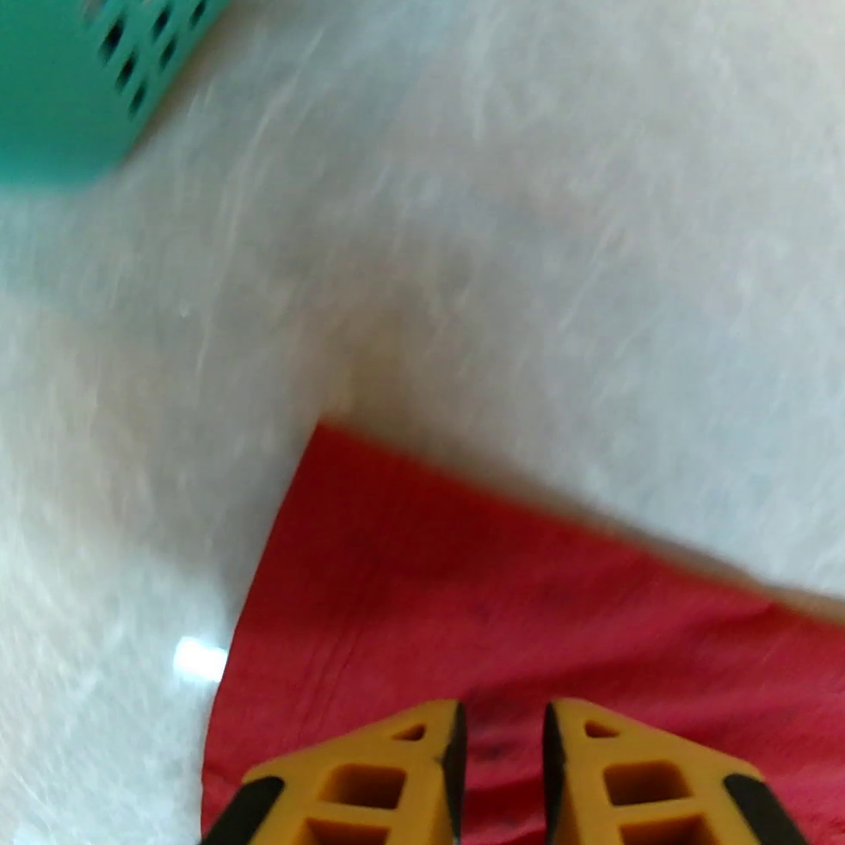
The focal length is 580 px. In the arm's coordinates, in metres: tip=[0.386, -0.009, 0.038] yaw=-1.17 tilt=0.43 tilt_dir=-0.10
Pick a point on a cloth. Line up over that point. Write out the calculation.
Cloth: at (403, 586)
Spot straight below the gripper: (428, 620)
Gap right in the picture ≈ -0.005 m
Gap up in the picture ≈ 0.008 m
Picture right, in the arm's axes = (cos(yaw), sin(yaw)) = (cos(-1.17), sin(-1.17)) = (0.390, -0.921)
Picture up, in the arm's axes = (-sin(yaw), cos(yaw)) = (0.921, 0.390)
Move = gap right × picture right + gap up × picture up = -0.005 × (0.390, -0.921) + 0.008 × (0.921, 0.390) = (0.005, 0.008) m
Target = tip + move = (0.386, -0.009) + (0.005, 0.008) = (0.391, -0.001) m
Length of the move = √(0.005² + 0.008²) = 0.009 m
Lined up before moving (within 0.02 m)? 0.009 < 0.02, so yes
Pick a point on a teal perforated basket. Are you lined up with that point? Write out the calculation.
Teal perforated basket: at (58, 94)
Spot straight below the gripper: (428, 620)
Gap right in the picture ≈ -0.061 m
Gap up in the picture ≈ 0.093 m
Picture right, in the arm's axes = (cos(yaw), sin(yaw)) = (cos(-1.17), sin(-1.17)) = (0.390, -0.921)
Picture up, in the arm's axes = (-sin(yaw), cos(yaw)) = (0.921, 0.390)
Move = gap right × picture right + gap up × picture up = -0.061 × (0.390, -0.921) + 0.093 × (0.921, 0.390) = (0.062, 0.092) m
Target = tip + move = (0.386, -0.009) + (0.062, 0.092) = (0.448, 0.083) m
Length of the move = √(0.062² + 0.092²) = 0.111 m
Lined up (within 0.02 m)? 0.111 ≥ 0.02, so no
